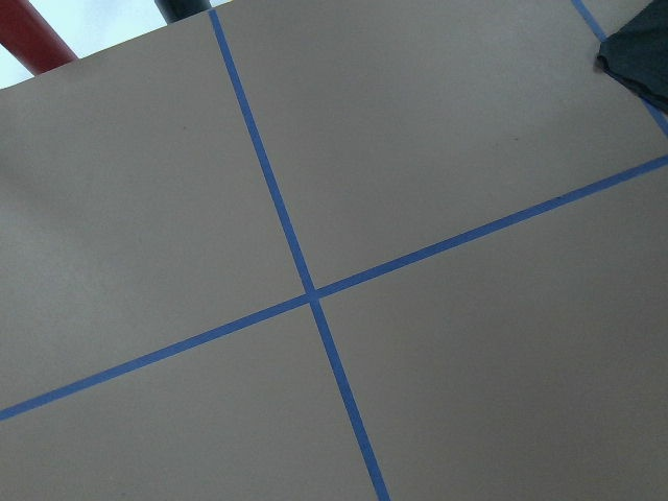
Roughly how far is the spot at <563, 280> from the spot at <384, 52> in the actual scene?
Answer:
320mm
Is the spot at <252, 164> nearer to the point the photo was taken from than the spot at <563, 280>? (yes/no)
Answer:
No
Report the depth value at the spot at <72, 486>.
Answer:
451mm
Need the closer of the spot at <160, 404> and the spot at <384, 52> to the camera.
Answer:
The spot at <160, 404>
